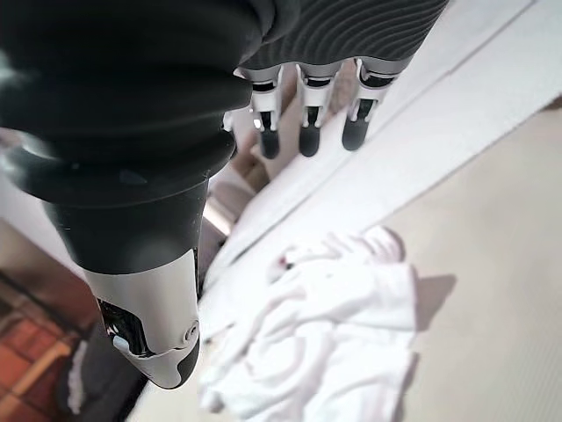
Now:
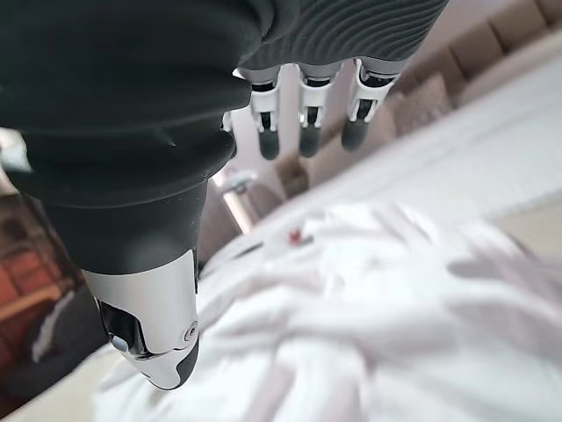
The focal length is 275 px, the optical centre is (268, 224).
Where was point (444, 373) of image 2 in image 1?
[360, 325]
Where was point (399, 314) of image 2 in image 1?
[341, 300]
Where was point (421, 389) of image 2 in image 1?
[354, 334]
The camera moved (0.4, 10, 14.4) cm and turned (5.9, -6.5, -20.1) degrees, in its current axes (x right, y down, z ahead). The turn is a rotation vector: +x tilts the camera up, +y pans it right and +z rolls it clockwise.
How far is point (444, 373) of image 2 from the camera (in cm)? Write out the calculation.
Match in image 1: (360, 325)
Lens distortion: small
Corrected for the turn = (360, 325) rotated by (-5.9, 6.5, 20.1) degrees = (351, 397)
Parallax in x = 351 − 444 = -93 px
Pixels from centre = 351 − 268 = 83 px
Depth = (focal length × move right − pixels from centre × move ahead) / parallax = (275 × 0.4 − 83 × 14.4) / (-93) = (110 − 1195.2) / (-93) = -1085.2 / (-93) = 11.7 cm
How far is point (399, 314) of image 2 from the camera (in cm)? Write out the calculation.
Match in image 1: (341, 300)
Lens distortion: small
Corrected for the turn = (341, 300) rotated by (-5.9, 6.5, 20.1) degrees = (340, 362)
Parallax in x = 340 − 399 = -59 px
Pixels from centre = 340 − 268 = 72 px
Depth = (focal length × move right − pixels from centre × move ahead) / parallax = (275 × 0.4 − 72 × 14.4) / (-59) = (110 − 1036.8) / (-59) = -926.8 / (-59) = 15.7 cm
